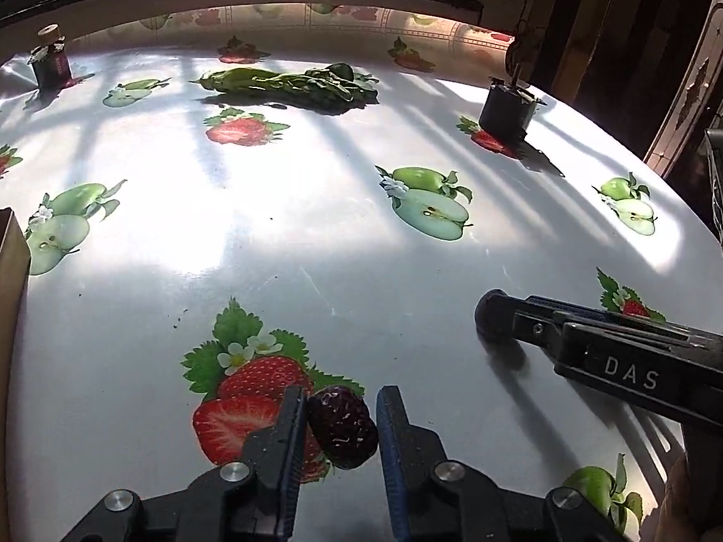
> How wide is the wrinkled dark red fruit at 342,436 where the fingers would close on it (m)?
Around 0.019 m
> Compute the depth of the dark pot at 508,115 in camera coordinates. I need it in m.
Around 0.362 m
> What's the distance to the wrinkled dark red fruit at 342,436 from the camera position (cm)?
Around 11.3 cm
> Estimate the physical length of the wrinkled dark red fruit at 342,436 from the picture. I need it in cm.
Around 2.7 cm
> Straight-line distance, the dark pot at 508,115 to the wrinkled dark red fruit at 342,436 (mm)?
Around 391 mm
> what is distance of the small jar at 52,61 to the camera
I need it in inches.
Around 13.9 in
